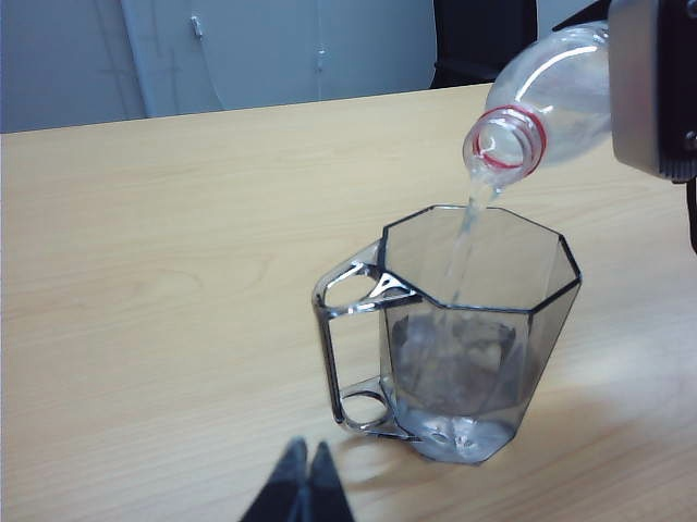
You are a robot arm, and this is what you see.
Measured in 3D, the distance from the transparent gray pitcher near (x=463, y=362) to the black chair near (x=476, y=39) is 147.7 centimetres.
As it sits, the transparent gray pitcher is 10.5 centimetres tall.
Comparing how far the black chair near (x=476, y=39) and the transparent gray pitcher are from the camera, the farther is the black chair.
